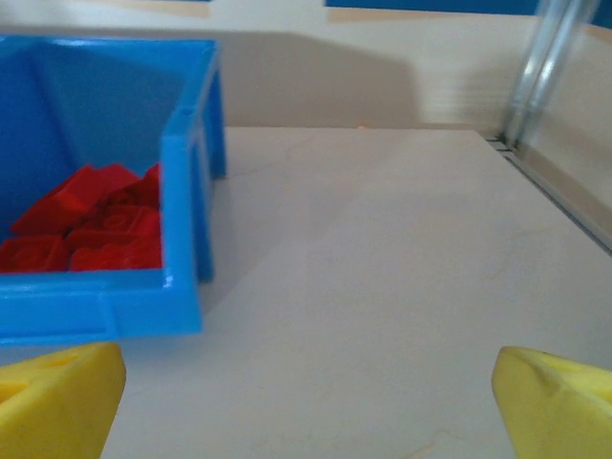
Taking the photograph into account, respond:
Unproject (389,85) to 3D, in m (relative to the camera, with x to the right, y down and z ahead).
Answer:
(0.109, -0.184, 0.478)

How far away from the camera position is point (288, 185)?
350 mm

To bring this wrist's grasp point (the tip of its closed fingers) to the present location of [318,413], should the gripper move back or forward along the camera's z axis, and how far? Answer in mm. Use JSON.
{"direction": "forward", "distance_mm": 86}

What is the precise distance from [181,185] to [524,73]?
19.19 inches

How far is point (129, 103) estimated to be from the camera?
1.020ft

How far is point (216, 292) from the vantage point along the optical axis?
0.787 ft

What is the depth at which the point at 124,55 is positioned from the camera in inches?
11.75

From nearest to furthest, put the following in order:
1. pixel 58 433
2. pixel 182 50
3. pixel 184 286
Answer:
pixel 58 433, pixel 184 286, pixel 182 50

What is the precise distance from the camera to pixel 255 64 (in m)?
0.451

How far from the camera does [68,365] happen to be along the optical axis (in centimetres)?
7.7

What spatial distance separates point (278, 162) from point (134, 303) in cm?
24.5

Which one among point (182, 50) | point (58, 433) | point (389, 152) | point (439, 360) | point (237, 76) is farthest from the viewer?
point (237, 76)

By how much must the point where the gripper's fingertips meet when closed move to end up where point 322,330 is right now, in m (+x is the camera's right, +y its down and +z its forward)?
(0.009, 0.025, 0.126)

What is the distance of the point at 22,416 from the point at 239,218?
0.245m

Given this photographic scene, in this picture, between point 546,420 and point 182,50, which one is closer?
point 546,420

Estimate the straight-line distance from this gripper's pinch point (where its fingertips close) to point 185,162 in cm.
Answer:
10.6

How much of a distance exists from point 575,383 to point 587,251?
0.277 meters

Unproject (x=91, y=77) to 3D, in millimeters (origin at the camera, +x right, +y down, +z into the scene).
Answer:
(-171, -122, 299)

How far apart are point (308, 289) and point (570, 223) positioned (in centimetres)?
24.3

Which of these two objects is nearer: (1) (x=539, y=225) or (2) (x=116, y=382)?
(2) (x=116, y=382)

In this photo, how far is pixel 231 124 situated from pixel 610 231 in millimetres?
438

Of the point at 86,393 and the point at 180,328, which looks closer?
the point at 86,393

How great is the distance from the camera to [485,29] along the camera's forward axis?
446mm

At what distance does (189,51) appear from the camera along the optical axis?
305 millimetres

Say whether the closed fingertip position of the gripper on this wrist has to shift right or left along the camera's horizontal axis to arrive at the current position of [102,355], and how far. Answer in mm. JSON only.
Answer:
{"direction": "left", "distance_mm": 48}

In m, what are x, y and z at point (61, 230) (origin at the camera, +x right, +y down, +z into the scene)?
(-0.158, 0.001, 0.243)

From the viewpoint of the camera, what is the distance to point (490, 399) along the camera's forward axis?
0.189 m
